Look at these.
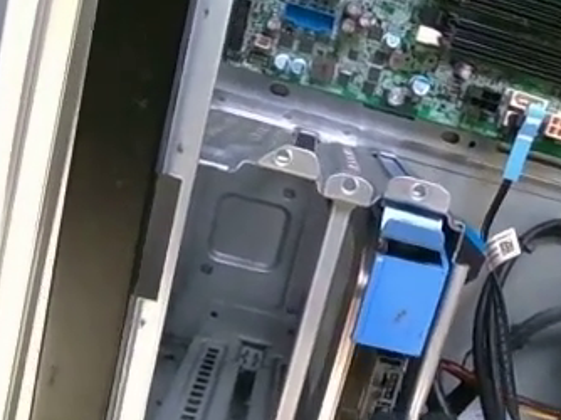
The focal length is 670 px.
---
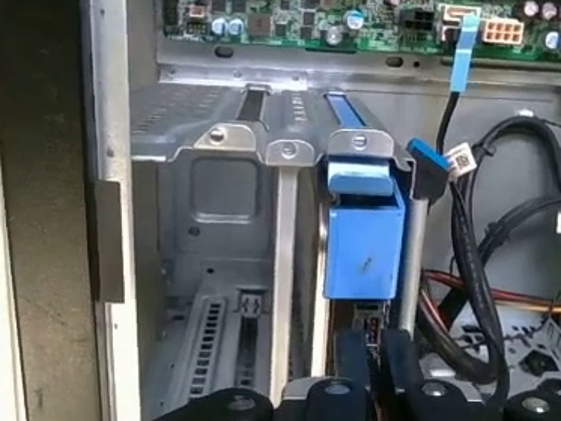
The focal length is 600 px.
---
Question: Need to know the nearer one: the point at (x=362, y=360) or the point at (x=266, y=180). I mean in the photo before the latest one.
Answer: point at (x=362, y=360)

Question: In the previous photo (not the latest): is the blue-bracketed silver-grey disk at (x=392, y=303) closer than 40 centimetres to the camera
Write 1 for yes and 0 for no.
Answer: 1

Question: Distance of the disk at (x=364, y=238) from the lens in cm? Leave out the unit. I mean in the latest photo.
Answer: 16.3

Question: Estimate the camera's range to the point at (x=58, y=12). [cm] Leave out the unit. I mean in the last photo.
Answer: 12.9

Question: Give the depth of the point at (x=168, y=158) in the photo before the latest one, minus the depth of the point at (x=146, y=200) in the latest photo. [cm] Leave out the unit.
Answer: -12.4

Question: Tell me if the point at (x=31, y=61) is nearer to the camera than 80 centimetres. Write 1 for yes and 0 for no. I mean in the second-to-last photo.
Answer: 1

